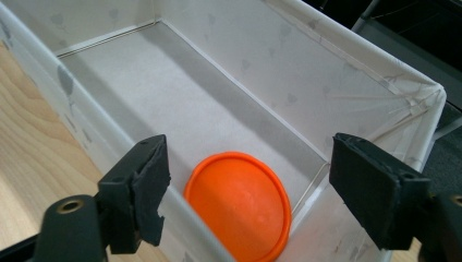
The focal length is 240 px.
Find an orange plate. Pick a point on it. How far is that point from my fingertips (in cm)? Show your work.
Where the fingertips would meet: at (249, 144), depth: about 11.2 cm
Orange plate: at (234, 192), depth: about 32.5 cm
Forward = object depth - fingertip depth = 32.5 - 11.2 = 21.3 cm
Right of the fingertips: about -0.3 cm
Down from the fingertips: about 7.8 cm
Total distance = sqrt(forward^2 + right^2 + down^2) = sqrt(21.3^2 + (-0.3)^2 + 7.8^2) = 22.7 cm
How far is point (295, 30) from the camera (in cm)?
32.2
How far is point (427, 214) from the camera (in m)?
0.064
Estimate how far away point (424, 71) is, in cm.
131.0
